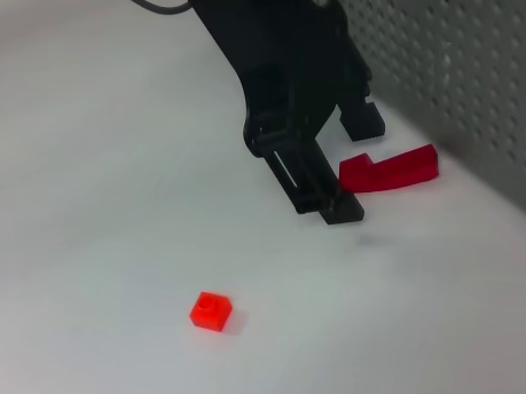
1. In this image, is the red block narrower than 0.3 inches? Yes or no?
no
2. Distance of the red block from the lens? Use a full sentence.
The range from the camera to the red block is 13.5 inches.
